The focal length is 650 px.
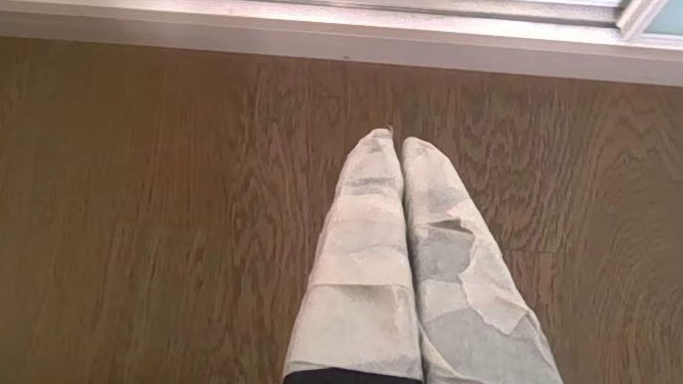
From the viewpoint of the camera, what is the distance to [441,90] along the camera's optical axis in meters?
0.767

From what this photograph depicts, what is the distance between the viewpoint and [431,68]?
77.4cm

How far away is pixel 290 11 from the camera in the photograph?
2.367ft

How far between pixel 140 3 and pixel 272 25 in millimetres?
150

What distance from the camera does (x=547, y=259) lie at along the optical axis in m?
0.716

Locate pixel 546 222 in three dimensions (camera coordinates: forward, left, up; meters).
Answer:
(0.726, -0.230, -0.034)

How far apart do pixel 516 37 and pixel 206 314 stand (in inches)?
17.98

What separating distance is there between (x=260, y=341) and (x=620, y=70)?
0.517m

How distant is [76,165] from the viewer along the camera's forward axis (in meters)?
0.732

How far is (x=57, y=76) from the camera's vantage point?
30.07 inches

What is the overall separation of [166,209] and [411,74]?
1.073 ft

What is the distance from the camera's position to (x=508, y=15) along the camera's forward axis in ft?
2.351

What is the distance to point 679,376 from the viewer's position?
691 millimetres

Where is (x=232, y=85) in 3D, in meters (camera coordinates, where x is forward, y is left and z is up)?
(0.765, 0.130, 0.127)

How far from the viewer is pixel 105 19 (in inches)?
29.08

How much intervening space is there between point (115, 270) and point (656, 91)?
0.661 m

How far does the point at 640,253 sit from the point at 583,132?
0.501 feet

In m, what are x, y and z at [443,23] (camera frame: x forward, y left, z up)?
(0.718, -0.114, 0.188)
